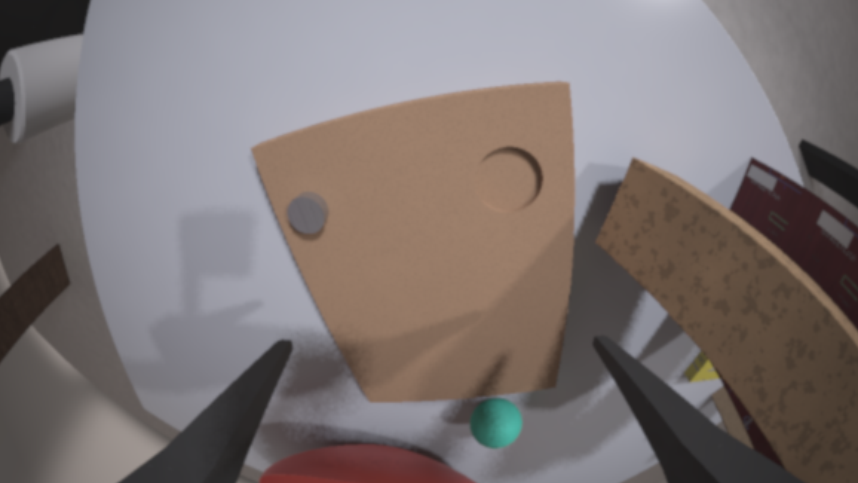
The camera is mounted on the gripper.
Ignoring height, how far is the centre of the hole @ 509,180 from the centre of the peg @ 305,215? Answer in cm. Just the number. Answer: 9
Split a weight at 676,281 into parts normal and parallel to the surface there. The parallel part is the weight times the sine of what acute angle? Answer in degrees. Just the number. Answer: 69
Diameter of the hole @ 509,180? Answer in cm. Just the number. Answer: 3
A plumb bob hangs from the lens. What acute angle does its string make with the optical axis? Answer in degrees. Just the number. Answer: 30
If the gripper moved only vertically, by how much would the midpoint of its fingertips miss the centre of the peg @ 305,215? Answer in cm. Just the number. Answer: 7
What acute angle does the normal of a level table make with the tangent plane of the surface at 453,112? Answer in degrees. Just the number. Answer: 90
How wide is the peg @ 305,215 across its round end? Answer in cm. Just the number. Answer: 2
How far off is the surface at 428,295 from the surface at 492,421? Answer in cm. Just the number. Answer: 11
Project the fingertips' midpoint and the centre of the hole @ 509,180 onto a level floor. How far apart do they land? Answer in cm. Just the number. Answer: 5
